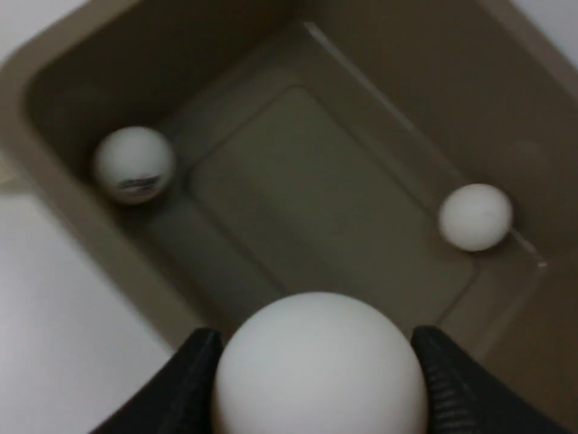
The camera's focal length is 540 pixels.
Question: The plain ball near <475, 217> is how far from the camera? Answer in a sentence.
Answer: The plain ball near <475, 217> lies at roughly 31.2 cm from the camera.

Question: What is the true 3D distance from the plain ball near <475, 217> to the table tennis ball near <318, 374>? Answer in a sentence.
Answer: The distance from the plain ball near <475, 217> to the table tennis ball near <318, 374> is 24.2 cm.

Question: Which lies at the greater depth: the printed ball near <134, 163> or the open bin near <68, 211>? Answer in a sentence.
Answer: When the printed ball near <134, 163> and the open bin near <68, 211> are compared by camera distance, the farther is the printed ball.

